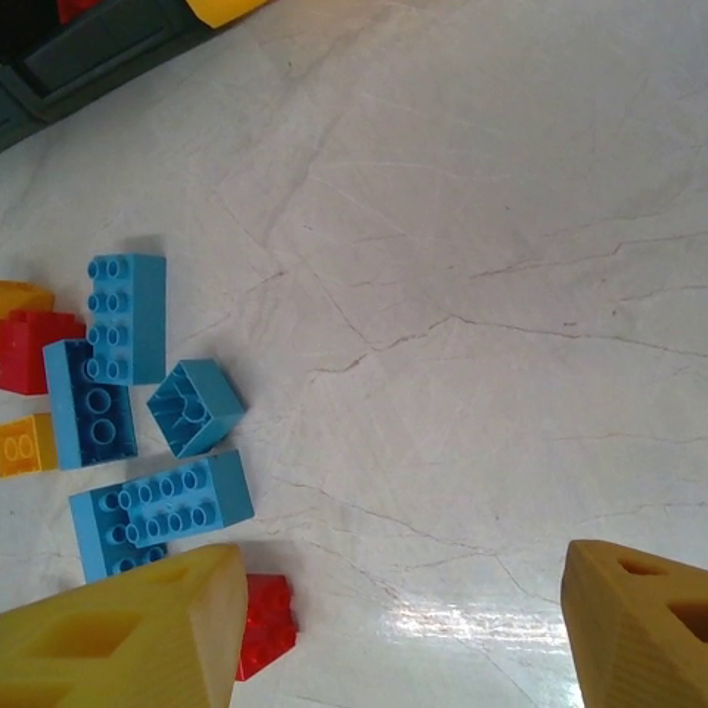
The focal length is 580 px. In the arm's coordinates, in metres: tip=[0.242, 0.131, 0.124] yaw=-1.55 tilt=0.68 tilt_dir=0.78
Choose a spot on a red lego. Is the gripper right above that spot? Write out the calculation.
Red lego: at (267, 623)
Spot straight below the gripper: (569, 465)
Offset right in the image ≈ -0.122 m
Offset up in the image ≈ -0.072 m
Image right, in the arm's axes = (cos(yaw), sin(yaw)) = (cos(-1.55), sin(-1.55)) = (0.021, -1.000)
Image up, in the arm's axes = (-sin(yaw), cos(yaw)) = (1.000, 0.021)
Move = offset right × image right + offset up × image up = -0.122 × (0.021, -1.000) + (-0.072) × (1.000, 0.021) = (-0.075, 0.120) m
New position = tip + move = (0.242, 0.131) + (-0.075, 0.120) = (0.167, 0.251) m
Distance to move = √((-0.075)² + 0.120²) = 0.142 m
Lined up (within 0.02 m)? 0.142 ≥ 0.02, so no
